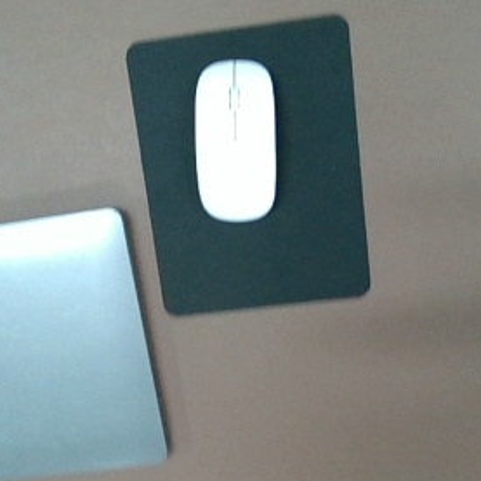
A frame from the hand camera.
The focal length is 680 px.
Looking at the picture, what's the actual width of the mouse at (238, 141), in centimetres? 5.9 centimetres
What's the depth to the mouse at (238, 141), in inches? 19.1 inches
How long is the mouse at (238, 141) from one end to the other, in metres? 0.115 metres
